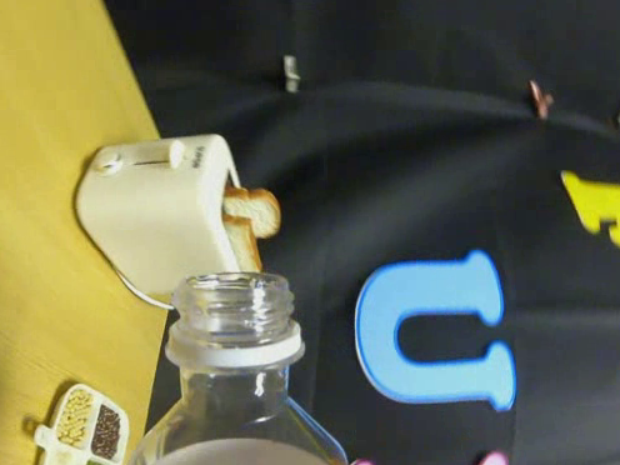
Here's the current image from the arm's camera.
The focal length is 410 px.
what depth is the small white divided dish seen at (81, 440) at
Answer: Roughly 29.9 cm from the viewpoint.
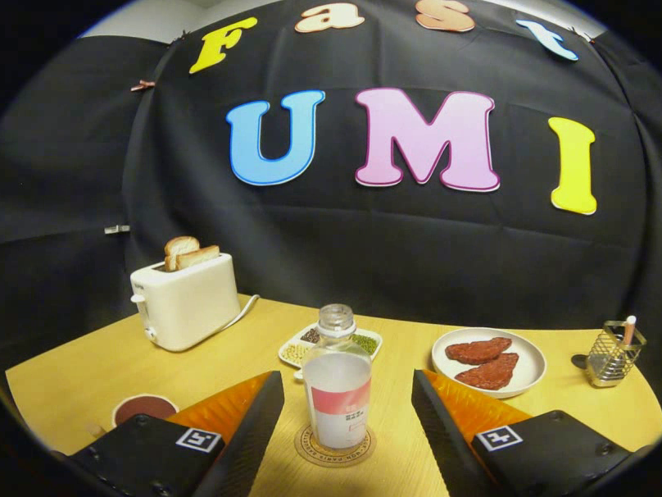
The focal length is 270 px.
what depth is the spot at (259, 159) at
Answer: Roughly 70.3 cm from the viewpoint.
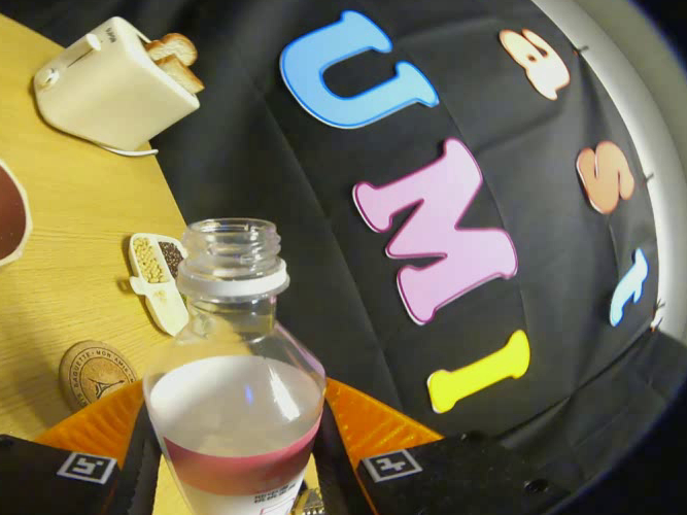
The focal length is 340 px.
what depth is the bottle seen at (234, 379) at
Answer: Roughly 8.9 cm from the viewpoint.
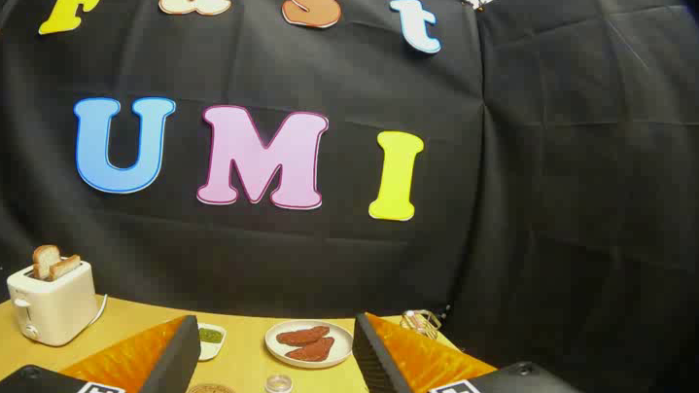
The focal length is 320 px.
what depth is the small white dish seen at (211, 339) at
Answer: Roughly 57.0 cm from the viewpoint.
